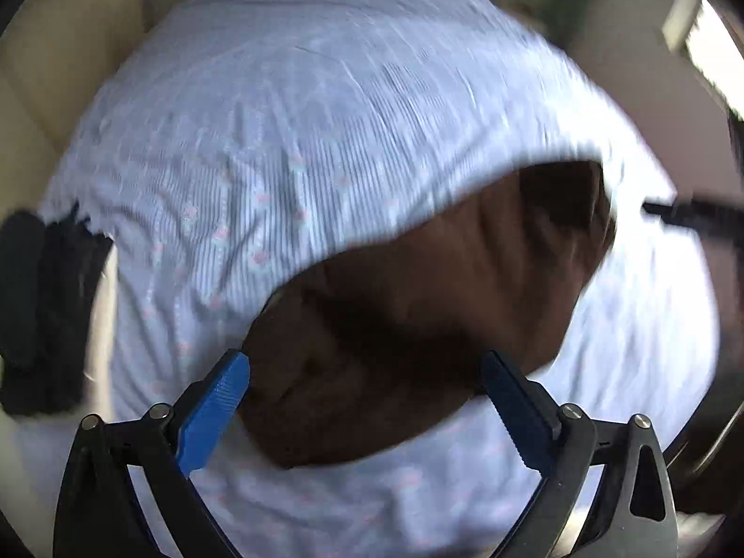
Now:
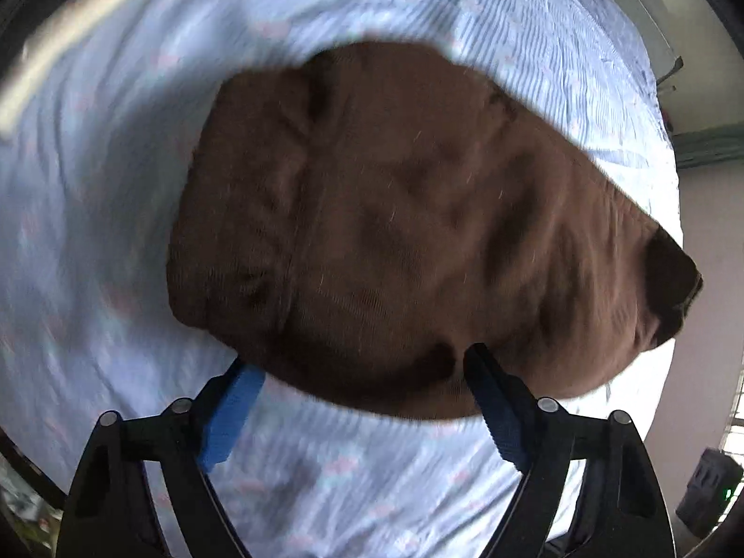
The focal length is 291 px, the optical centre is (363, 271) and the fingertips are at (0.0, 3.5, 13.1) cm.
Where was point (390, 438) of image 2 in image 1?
[423, 453]
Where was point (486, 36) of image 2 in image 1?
[320, 179]
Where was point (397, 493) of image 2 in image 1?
[458, 481]
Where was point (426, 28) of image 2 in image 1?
[285, 220]
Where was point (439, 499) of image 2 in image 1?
[497, 471]
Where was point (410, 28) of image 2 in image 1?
[277, 231]
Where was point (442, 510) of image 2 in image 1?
[511, 477]
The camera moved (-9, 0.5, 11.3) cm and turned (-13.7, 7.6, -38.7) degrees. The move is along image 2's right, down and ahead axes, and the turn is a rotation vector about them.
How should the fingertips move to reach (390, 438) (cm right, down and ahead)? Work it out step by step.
Match in image 1: (423, 453)
Lens distortion: too large to triangulate
Estimated depth ~ 14.6 cm
Right of the camera ~ 1.5 cm
Down from the camera ~ 9.6 cm
From the fingertips = (right, down, depth) - fingertips = (1.5, 9.6, 14.6) - (0.0, 3.5, 13.1) = (1.5, 6.1, 1.5) cm
Would the fingertips close on that exact spot? no
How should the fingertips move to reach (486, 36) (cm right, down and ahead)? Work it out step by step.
Match in image 1: (320, 179)
Lens distortion: too large to triangulate
Estimated depth ~ 16.8 cm
Right of the camera ~ 10.3 cm
Down from the camera ~ -19.7 cm
From the fingertips = (right, down, depth) - fingertips = (10.3, -19.7, 16.8) - (0.0, 3.5, 13.1) = (10.3, -23.2, 3.7) cm
Would the fingertips close on that exact spot? no
